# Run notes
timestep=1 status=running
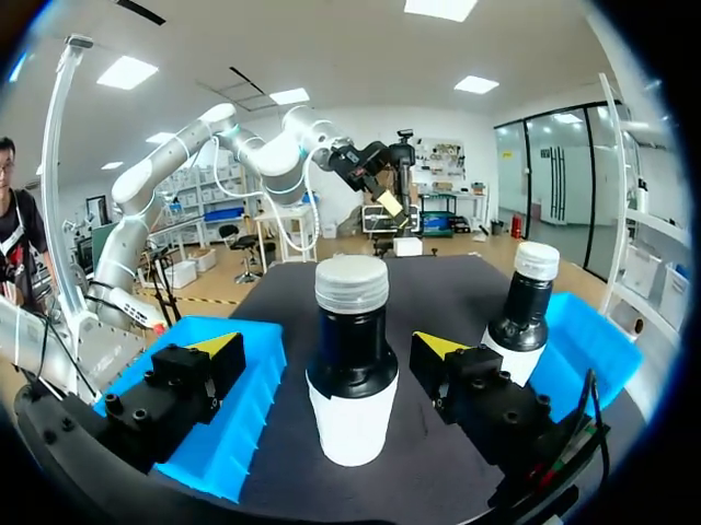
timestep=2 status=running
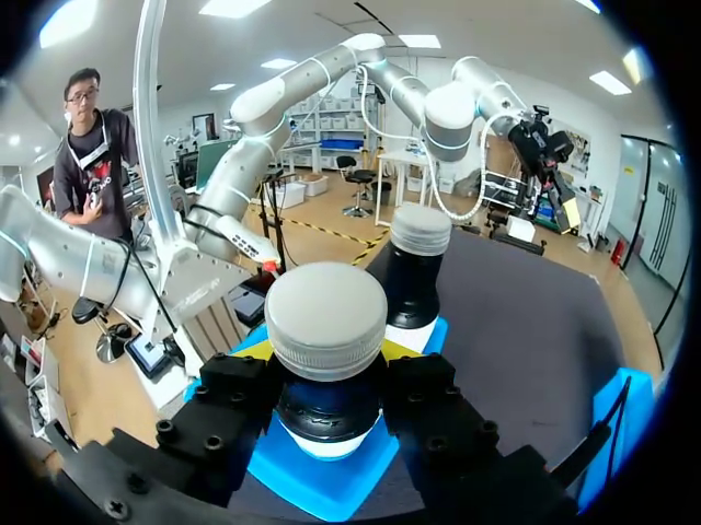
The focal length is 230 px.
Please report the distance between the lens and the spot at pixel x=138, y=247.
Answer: 0.33 m
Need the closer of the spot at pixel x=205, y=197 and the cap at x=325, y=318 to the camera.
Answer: the cap at x=325, y=318
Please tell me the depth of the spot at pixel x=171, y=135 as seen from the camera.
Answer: 3.92 m
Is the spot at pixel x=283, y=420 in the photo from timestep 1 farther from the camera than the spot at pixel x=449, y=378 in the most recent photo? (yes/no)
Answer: yes
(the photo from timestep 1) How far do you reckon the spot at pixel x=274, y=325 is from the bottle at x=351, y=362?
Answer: 0.19 m
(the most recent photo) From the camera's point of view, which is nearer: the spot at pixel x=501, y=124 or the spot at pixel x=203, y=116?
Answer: the spot at pixel x=501, y=124
